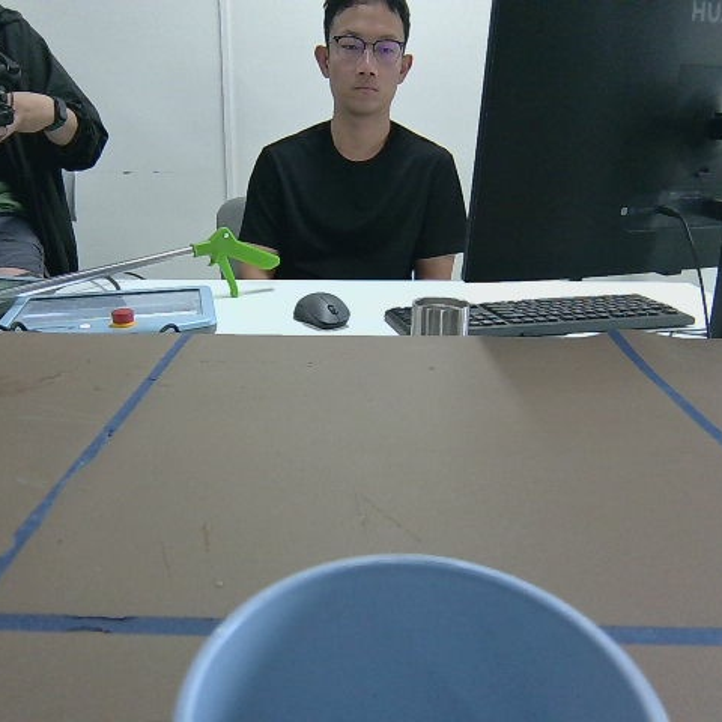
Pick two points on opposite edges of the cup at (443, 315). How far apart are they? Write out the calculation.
True span ≈ 5.5 cm
Edges: (412, 315), (468, 315)
Span in the image = 468 - 412 = 56 px
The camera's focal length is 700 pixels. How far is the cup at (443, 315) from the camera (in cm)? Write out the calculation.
Distance from the camera = focal length * true span / span in the image = 700 * 5.5 / 56 = 68.8 cm
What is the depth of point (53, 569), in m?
0.32
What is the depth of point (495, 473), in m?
0.40
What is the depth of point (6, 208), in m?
1.63
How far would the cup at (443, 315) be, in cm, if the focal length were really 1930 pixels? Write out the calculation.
Distance from the camera = focal length * true span / span in the image = 1930 * 5.5 / 56 = 189.6 cm
